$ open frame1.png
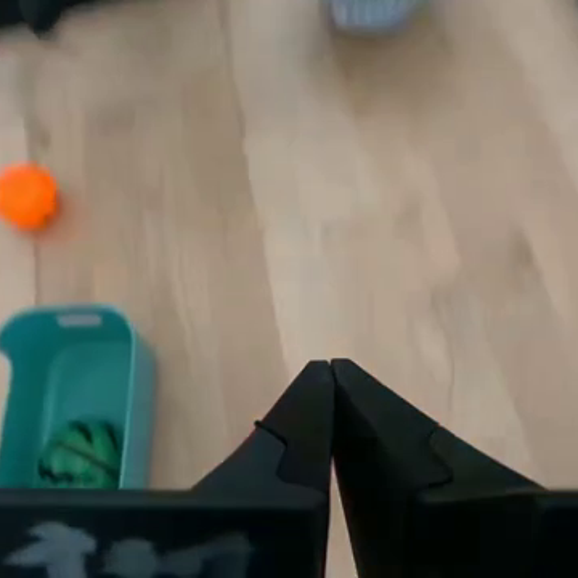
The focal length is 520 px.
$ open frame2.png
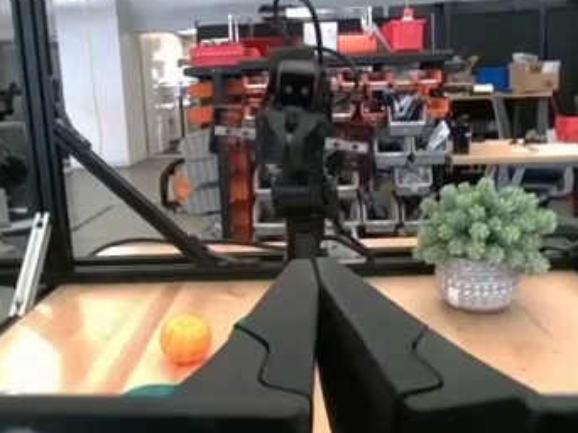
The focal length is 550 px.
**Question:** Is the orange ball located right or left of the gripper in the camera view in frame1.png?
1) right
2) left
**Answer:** 2

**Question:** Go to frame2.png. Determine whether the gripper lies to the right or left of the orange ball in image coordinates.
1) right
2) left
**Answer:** 1

